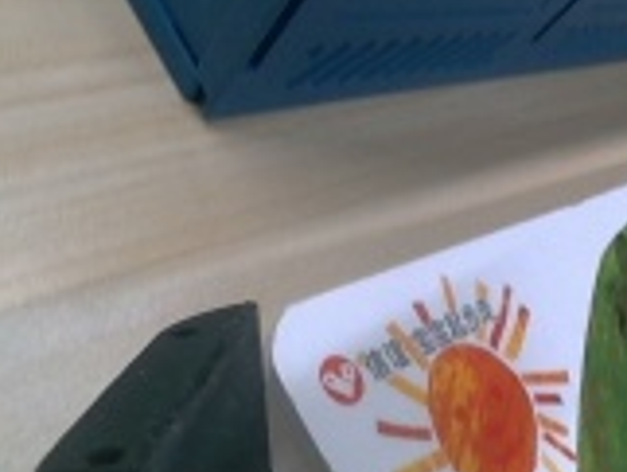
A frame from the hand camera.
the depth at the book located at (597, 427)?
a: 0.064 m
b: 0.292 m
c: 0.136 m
c: 0.136 m

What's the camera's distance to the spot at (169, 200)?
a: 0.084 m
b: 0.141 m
b: 0.141 m

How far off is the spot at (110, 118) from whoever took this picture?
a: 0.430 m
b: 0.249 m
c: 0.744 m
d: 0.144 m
d: 0.144 m

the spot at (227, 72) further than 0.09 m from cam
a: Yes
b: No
a: Yes

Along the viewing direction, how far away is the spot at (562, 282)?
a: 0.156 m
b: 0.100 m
a: 0.156 m

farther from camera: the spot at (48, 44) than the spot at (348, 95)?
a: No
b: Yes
a: No

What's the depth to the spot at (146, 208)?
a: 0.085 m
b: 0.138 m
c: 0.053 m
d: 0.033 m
b: 0.138 m

